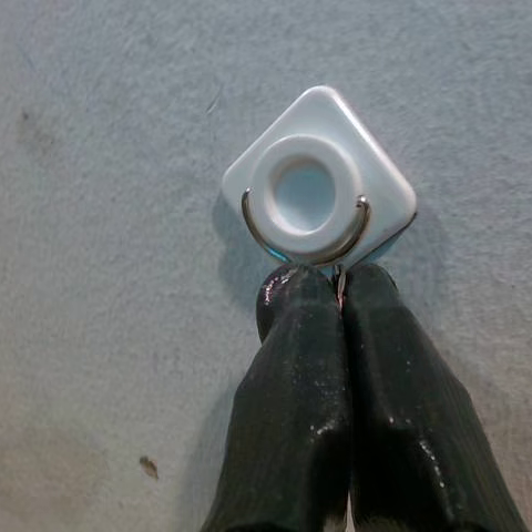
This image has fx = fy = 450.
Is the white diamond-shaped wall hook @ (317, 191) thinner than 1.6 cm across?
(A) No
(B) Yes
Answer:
(A)
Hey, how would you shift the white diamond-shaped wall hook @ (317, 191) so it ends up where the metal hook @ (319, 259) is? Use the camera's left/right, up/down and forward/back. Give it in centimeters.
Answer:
right by 0.0 cm, down by 1.8 cm, back by 0.1 cm
